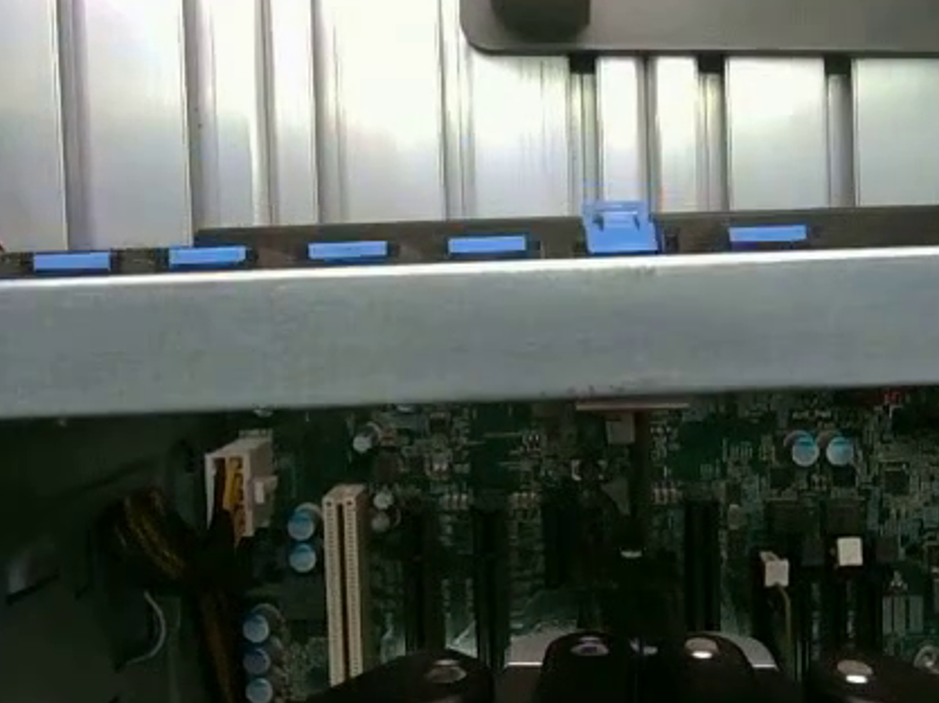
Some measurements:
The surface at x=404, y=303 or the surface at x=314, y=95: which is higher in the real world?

The surface at x=404, y=303.

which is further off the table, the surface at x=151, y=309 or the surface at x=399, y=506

The surface at x=151, y=309.

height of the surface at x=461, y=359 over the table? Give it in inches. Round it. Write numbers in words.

Seven inches.

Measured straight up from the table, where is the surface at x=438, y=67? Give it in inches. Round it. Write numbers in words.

Zero inches.

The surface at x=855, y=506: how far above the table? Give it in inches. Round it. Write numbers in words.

One inch.

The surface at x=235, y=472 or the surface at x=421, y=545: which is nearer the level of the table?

The surface at x=421, y=545.

